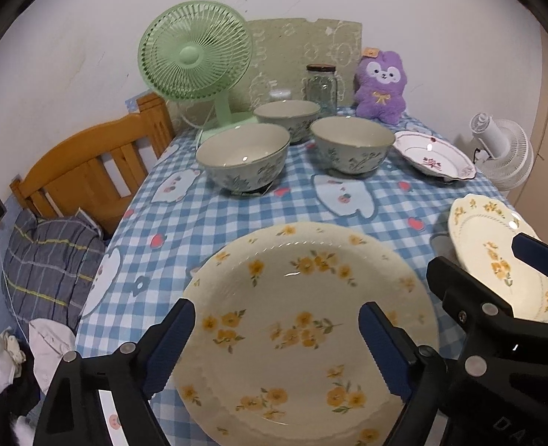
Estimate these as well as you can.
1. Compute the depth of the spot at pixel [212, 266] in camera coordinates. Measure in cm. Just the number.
19
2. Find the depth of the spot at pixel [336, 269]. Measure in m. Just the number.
0.20
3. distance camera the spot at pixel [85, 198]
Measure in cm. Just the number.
67
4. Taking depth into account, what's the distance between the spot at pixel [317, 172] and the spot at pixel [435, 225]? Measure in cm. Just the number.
19
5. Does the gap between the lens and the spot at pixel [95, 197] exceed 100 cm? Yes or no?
No
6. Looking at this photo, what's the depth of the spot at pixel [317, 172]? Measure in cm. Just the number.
34
